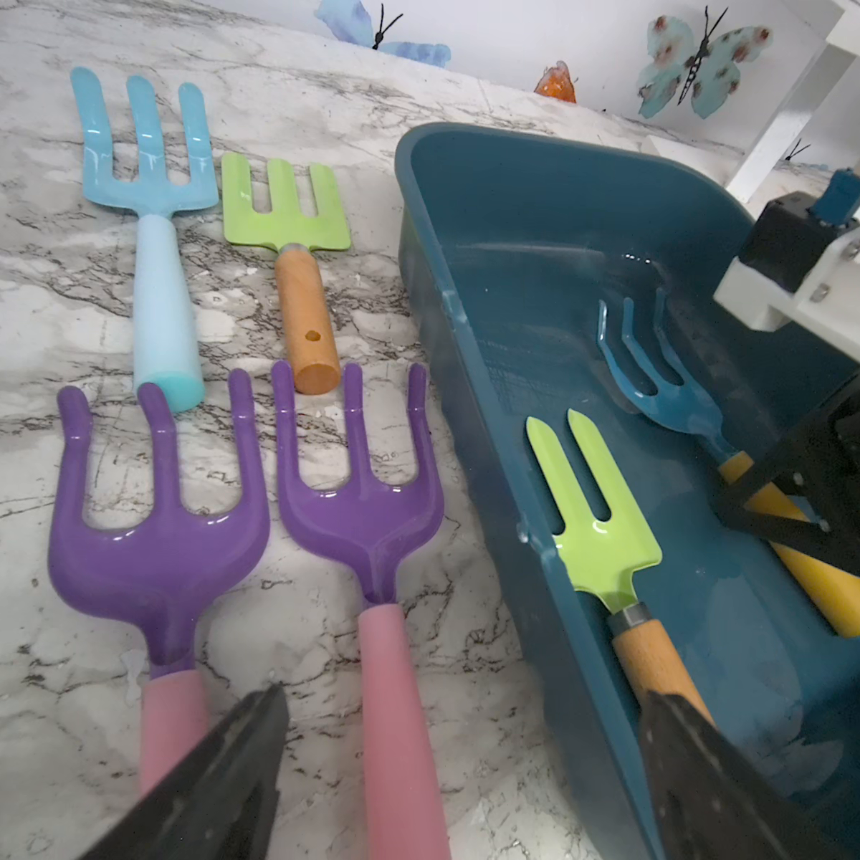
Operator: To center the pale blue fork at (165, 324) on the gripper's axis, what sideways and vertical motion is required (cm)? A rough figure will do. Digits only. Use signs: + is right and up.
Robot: (-13, 4)
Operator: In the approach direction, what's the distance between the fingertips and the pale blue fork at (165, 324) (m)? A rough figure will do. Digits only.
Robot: 0.14
